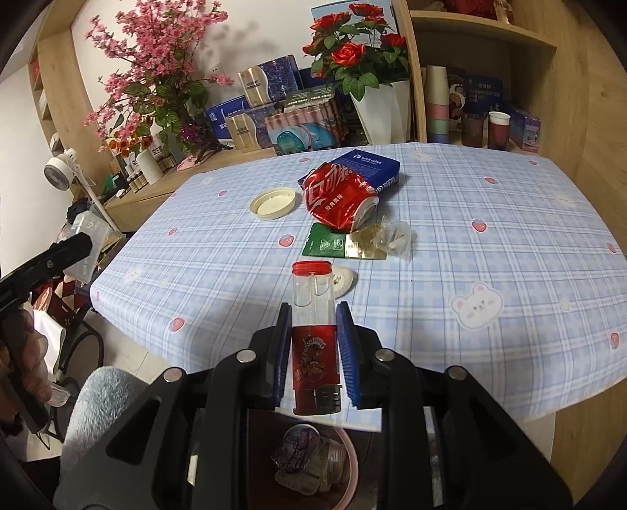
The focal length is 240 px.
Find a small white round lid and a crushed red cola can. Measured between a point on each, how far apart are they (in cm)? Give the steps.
Small white round lid: pixel (275, 202), depth ≈ 46.5 cm
Crushed red cola can: pixel (340, 199), depth ≈ 34.2 cm
Difference in the image plane ≈ 11.6 cm
Depth difference = 46.5 − 34.2 = 12.3 cm
Distance = √(difference in the image plane² + depth difference²) = √(11.6² + 12.3²) = 16.9 cm
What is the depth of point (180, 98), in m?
0.84
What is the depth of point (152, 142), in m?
1.05
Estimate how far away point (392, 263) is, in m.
0.29
